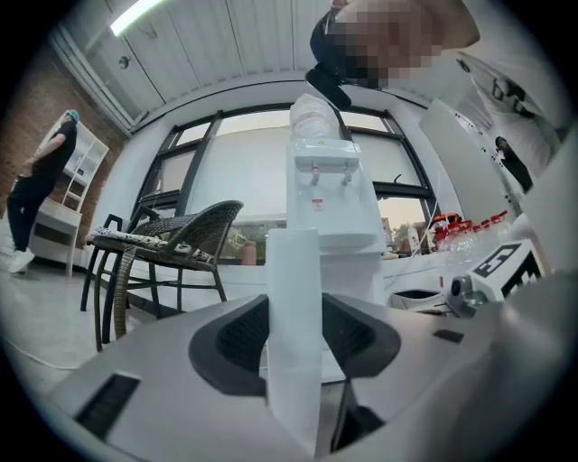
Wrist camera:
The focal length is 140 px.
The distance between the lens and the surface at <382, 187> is 1.08 m.
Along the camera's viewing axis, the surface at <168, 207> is 1.22 m out.
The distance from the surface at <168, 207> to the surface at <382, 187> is 2.23 m.
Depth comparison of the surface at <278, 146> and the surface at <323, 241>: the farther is the surface at <278, 146>.
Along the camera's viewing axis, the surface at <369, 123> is 1.47 m out.
